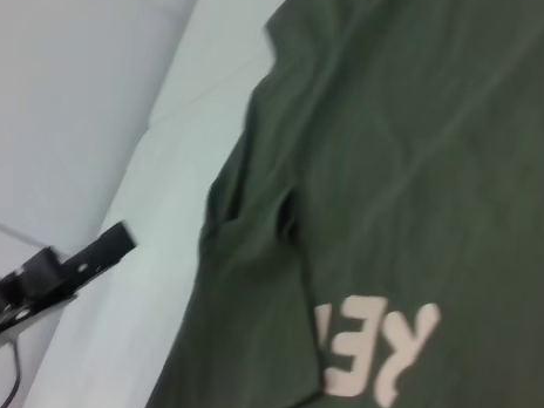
Of the two, pixel (160, 242) and pixel (175, 120), the farther is pixel (175, 120).
Of the two, pixel (85, 368) and pixel (395, 236), the farther is pixel (85, 368).
Of the two, pixel (89, 13) and pixel (92, 307), the farther is pixel (89, 13).
Seen from the camera, pixel (86, 338) lies at a depth of 0.791 metres.
Measured point to point, pixel (86, 338) and pixel (175, 120) are 0.286 metres apart.
distance from pixel (85, 368) to pixel (92, 307) is roughly 0.095 metres
